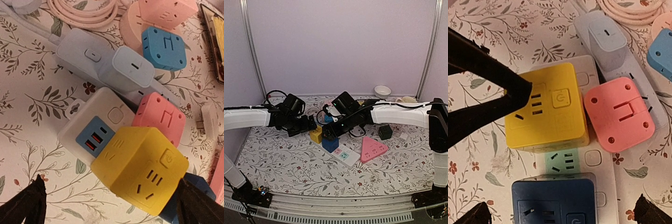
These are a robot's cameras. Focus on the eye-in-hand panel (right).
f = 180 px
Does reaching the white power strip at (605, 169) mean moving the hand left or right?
Right.
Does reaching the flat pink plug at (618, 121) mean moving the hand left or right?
Right.
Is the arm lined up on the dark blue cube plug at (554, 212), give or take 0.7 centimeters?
No.
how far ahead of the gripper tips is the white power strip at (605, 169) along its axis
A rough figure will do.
7 centimeters.
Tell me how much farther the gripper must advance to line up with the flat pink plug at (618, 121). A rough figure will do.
8 centimeters.
